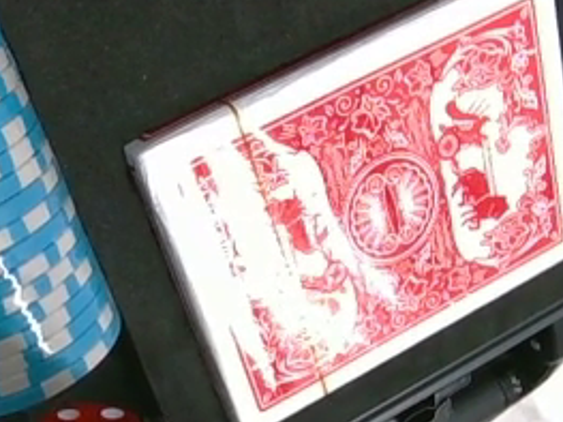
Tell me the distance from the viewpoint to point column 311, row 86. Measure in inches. 6.3 in or so.
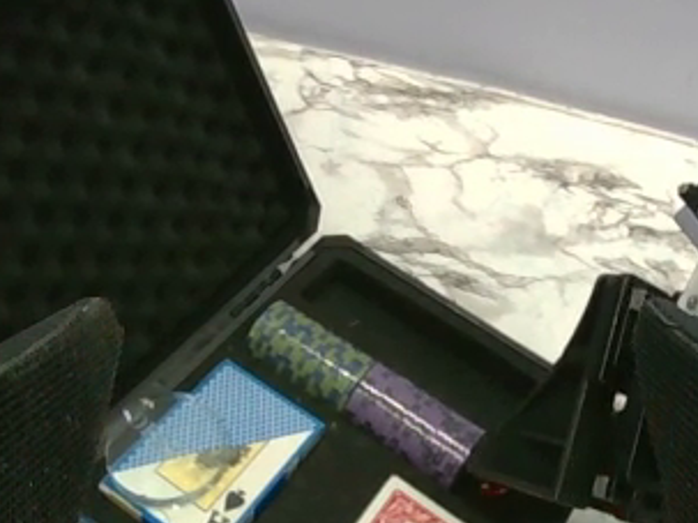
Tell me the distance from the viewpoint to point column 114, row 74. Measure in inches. 18.8 in or so.
